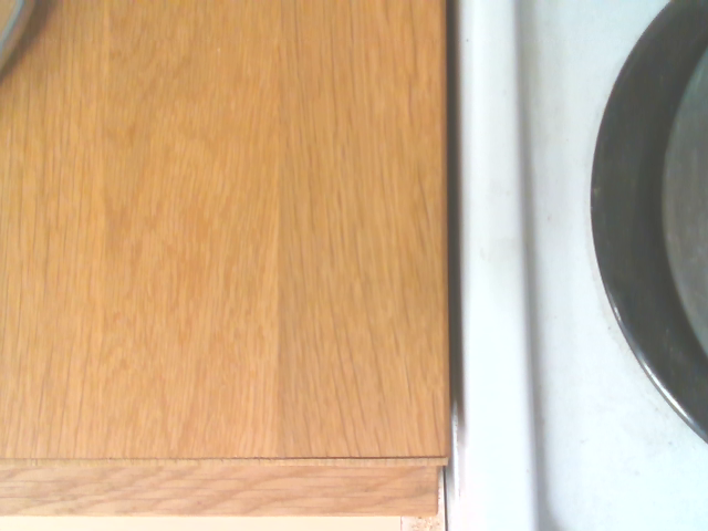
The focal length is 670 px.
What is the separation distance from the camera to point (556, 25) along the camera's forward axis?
0.653ft

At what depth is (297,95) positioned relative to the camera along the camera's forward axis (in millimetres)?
192

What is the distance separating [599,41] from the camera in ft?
0.649

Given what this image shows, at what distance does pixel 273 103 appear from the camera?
193 millimetres
